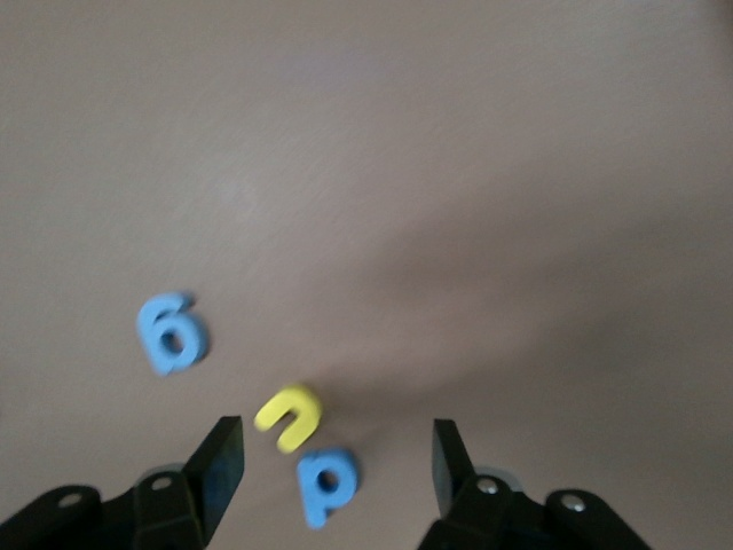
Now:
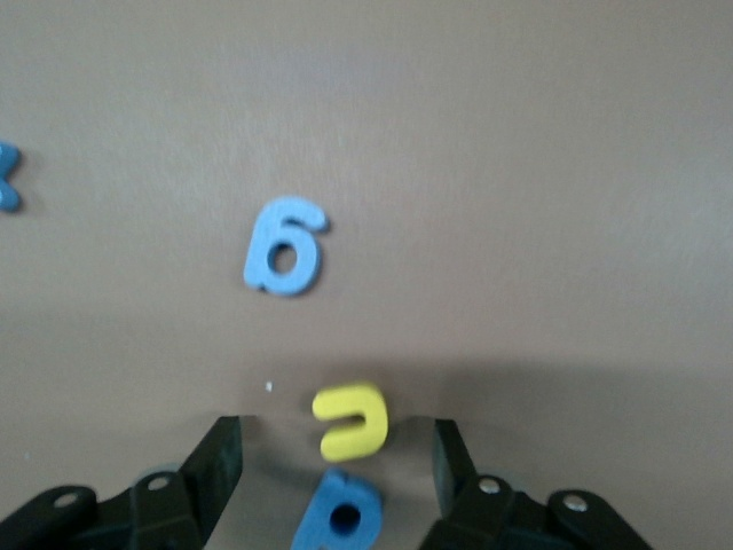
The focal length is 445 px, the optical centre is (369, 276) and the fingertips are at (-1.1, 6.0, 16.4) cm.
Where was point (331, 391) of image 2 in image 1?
[264, 407]
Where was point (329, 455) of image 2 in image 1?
[288, 447]
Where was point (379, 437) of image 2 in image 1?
[313, 421]
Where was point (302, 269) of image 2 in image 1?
[190, 341]
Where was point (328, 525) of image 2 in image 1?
[318, 491]
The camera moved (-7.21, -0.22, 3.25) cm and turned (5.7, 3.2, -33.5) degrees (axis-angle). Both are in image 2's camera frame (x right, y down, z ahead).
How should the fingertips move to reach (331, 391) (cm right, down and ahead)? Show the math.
In image 1: (264, 407)
Lens distortion: small
Without the rotation = (264, 407) rotated by (-5.7, -3.2, 33.5) degrees = (165, 365)
Shift in x = 165 - 331 = -166 px
Pixels from centre = 165 - 369 = -204 px
Depth = (focal length × move right - pixels from centre × move ahead) / shift = (445 × (-7.21) - (-204) × 3.25) / (-166) = (-3208.45 - (-663)) / (-166) = -2545.45 / (-166) = 15.3 cm
Right of the camera = (x - centre x) × depth / focal length = (331 - 369) × 15.3 / 445 = -1.3 cm
Down from the camera = (y - centre y) × depth / focal length = (391 - 276) × 15.3 / 445 = 4.0 cm
From the fingertips = (right, down, depth) - fingertips = (-1.3, 4.0, 15.3) - (-1.1, 6.0, 16.4) = (-0.2, -2.0, -1.1) cm
Is that point where the fingertips would close? no
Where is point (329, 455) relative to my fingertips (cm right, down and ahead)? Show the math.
In image 1: (288, 447)
Lens distortion: small
Without the rotation = (288, 447) rotated by (-5.7, -3.2, 33.5) degrees = (161, 415)
Shift in x = 161 - 329 = -168 px
Pixels from centre = 161 - 369 = -208 px
Depth = (focal length × move right - pixels from centre × move ahead) / shift = (445 × (-7.21) - (-208) × 3.25) / (-168) = (-3208.45 - (-676)) / (-168) = -2532.45 / (-168) = 15.1 cm
Right of the camera = (x - centre x) × depth / focal length = (329 - 369) × 15.1 / 445 = -1.4 cm
Down from the camera = (y - centre y) × depth / focal length = (455 - 276) × 15.1 / 445 = 6.1 cm
From the fingertips = (right, down, depth) - fingertips = (-1.4, 6.1, 15.1) - (-1.1, 6.0, 16.4) = (-0.3, 0.1, -1.3) cm
Is that point where the fingertips would close? yes
